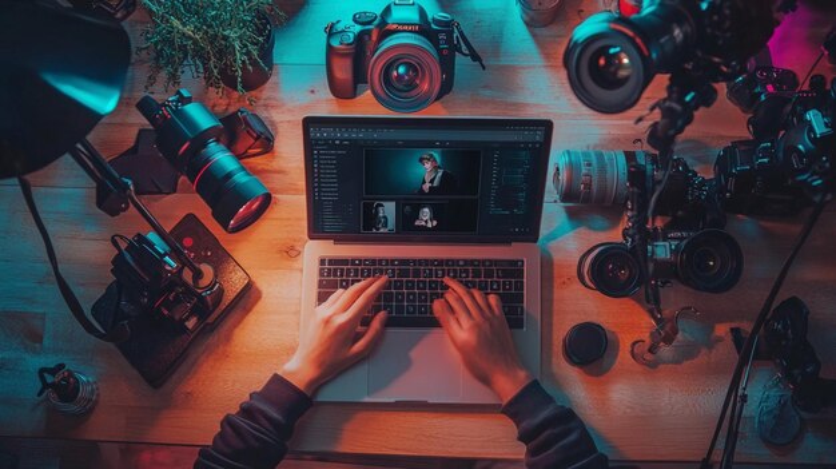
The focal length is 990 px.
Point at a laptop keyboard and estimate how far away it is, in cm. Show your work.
Position in the image: (426, 283)
Edge pixels: (319, 281), (522, 286)
Span in pixels = √((522 - 319)² + (286 - 281)²) = 203 px
Actual span ≈ 26.8 cm
Distance from the camera = focal length × actual span / span in pixels = 990 × 26.8 / 203 = 130.7 cm
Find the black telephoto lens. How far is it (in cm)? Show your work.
Position in the image: (206, 159)
Edge pixels: (148, 96), (254, 221)
Span in pixels = √((254 - 148)² + (221 - 96)²) = 164 px
Actual span ≈ 20.7 cm
Distance from the camera = focal length × actual span / span in pixels = 990 × 20.7 / 164 = 125.0 cm
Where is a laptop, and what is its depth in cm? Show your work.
Position in the image: (424, 239)
Edge pixels: (415, 400), (432, 119)
Span in pixels = √((432 - 415)² + (400 - 119)²) = 282 px
Actual span ≈ 36.7 cm
Distance from the camera = focal length × actual span / span in pixels = 990 × 36.7 / 282 = 128.8 cm
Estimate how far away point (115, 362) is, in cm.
130.3
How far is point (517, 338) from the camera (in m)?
1.296
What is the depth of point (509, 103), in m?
1.417
